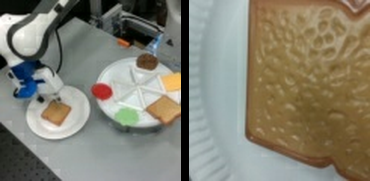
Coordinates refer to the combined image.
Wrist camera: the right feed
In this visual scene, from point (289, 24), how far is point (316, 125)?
5.0 centimetres

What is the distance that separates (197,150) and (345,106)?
0.115 meters

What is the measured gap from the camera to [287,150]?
0.122 meters

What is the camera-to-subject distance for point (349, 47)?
97 millimetres

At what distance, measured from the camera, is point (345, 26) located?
0.316 feet

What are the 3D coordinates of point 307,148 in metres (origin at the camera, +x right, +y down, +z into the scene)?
(0.010, 0.026, 0.116)

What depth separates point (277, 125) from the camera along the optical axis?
0.122 m

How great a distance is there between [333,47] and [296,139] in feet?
0.163

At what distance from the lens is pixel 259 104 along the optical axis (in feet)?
0.413

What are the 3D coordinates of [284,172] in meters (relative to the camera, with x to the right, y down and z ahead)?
(-0.001, 0.047, 0.144)

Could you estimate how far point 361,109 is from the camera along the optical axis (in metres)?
0.099

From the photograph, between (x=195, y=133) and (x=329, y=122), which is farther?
(x=195, y=133)

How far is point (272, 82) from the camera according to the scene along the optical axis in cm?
11.8

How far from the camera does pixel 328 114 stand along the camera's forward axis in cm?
10.6

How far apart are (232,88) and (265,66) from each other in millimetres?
46

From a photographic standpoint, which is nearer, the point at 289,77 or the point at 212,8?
the point at 289,77

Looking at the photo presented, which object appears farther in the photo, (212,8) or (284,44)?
(212,8)
